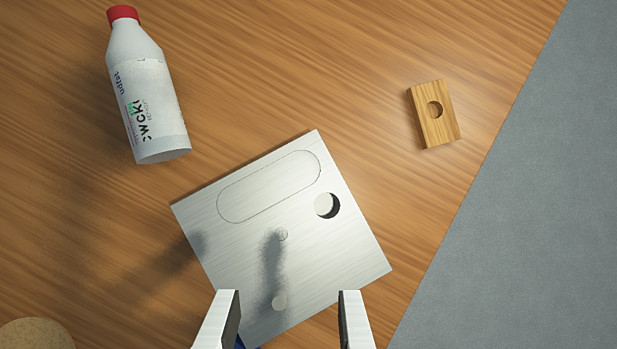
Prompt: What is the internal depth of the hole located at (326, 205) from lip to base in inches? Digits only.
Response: 1.7

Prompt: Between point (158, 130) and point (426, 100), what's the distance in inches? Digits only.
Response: 11.4

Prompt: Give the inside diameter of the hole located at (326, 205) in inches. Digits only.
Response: 1.1

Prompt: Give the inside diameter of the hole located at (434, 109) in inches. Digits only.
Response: 0.8

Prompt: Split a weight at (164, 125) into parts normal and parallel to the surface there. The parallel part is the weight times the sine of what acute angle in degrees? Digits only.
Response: 32

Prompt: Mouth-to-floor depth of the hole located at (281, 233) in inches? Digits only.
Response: 0.2

